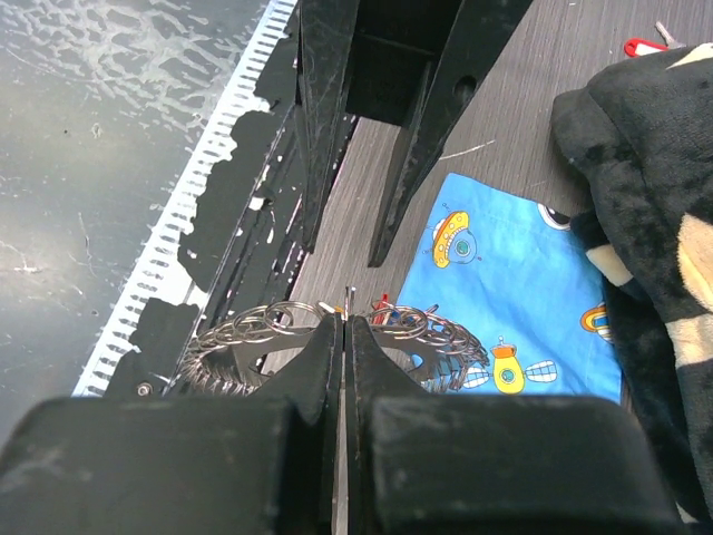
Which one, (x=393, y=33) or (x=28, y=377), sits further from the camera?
(x=28, y=377)

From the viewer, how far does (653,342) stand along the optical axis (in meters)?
0.311

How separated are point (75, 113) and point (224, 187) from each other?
165mm

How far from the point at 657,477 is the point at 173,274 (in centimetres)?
37.2

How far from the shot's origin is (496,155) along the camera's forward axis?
1.331 ft

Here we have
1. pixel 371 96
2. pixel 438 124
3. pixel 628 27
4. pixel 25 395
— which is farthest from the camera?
pixel 628 27

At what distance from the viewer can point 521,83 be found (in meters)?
0.431

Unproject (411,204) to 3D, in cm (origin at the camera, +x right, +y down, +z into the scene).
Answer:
(5.4, -6.0, 38.8)

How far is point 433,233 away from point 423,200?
4.1 cm

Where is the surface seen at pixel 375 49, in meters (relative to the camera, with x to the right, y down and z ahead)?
(0.011, -0.093, 0.181)

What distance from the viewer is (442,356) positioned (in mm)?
175

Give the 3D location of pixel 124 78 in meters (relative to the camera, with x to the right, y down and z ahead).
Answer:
(-0.218, -0.187, 0.417)

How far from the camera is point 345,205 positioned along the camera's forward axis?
1.268 feet

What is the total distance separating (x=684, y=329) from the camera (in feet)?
0.911

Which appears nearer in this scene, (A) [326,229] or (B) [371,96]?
(B) [371,96]

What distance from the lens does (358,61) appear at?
0.622 ft

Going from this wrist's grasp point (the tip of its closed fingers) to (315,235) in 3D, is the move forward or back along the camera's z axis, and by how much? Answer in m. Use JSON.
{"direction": "forward", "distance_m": 0.040}

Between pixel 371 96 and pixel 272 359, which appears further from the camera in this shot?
pixel 272 359

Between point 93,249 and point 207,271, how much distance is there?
10.1 cm

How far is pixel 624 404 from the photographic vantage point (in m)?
0.337

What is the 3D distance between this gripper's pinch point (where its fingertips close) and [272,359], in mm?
212

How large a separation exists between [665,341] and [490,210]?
16.2 centimetres

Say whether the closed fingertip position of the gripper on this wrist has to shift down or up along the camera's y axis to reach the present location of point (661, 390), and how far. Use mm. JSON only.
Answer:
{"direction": "down", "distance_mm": 64}

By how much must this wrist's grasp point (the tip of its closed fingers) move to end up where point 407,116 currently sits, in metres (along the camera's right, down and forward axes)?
(0.028, -0.090, 0.052)

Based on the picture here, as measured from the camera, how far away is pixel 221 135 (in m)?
0.402

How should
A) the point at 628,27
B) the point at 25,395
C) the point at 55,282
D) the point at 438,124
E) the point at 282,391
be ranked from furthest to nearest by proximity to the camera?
the point at 628,27
the point at 55,282
the point at 25,395
the point at 438,124
the point at 282,391

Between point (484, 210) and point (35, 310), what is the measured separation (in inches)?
15.06
